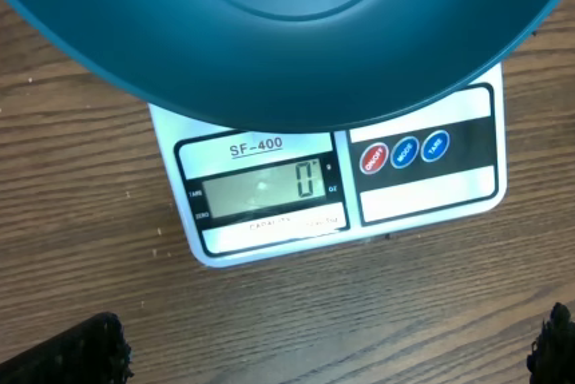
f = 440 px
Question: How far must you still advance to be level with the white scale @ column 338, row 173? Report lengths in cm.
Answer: Around 10.8cm.

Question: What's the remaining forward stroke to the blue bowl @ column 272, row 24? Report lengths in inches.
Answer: Around 4.4in.

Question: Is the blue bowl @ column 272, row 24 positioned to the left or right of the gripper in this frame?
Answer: Left.

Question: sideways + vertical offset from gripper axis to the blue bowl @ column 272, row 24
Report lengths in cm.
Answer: Left 2.6cm, up 5.4cm.

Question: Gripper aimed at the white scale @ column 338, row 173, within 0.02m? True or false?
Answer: True.

